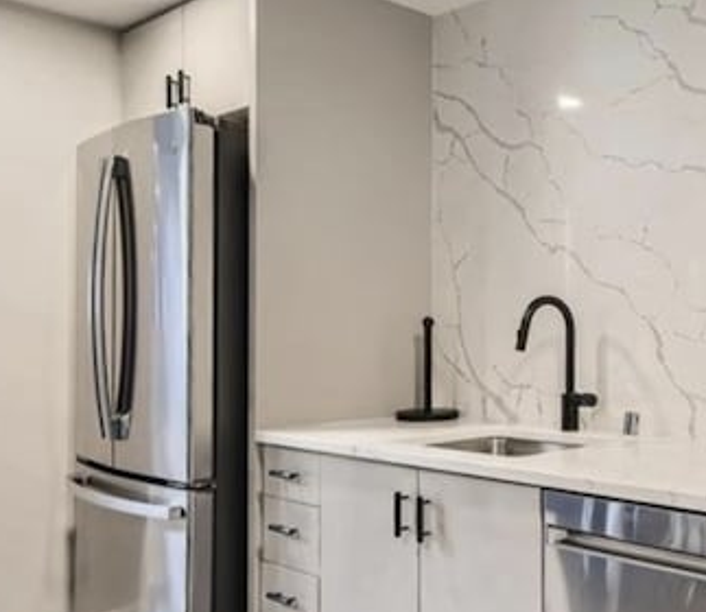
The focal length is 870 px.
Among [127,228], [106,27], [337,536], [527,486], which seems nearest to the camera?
[527,486]

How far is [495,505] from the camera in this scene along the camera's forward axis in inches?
77.6

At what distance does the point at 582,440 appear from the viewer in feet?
8.17

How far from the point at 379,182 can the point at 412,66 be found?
0.46 metres

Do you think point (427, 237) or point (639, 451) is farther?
point (427, 237)

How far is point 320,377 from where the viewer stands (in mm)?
2844

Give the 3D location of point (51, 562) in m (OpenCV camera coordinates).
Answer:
(-1.09, 0.94, 3.31)

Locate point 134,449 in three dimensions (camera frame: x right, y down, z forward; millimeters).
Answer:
(-678, 455, 2843)

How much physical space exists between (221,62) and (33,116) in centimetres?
83

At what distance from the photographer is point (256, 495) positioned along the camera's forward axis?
270 cm

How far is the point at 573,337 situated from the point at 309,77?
118 centimetres

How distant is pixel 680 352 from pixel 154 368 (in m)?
1.58

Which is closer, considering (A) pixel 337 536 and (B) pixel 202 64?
(A) pixel 337 536

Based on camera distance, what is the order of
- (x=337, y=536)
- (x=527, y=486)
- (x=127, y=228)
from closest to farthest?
1. (x=527, y=486)
2. (x=337, y=536)
3. (x=127, y=228)

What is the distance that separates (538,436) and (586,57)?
119 cm

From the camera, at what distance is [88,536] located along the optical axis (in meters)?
3.11

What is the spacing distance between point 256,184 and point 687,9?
53.5 inches

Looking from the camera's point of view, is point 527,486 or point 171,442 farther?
point 171,442

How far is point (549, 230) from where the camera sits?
2.78 m

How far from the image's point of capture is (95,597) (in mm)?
3053

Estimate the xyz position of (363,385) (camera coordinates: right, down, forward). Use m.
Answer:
(0.04, 0.27, 2.97)

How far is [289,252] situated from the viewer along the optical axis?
2.78 meters

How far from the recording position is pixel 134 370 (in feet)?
9.37
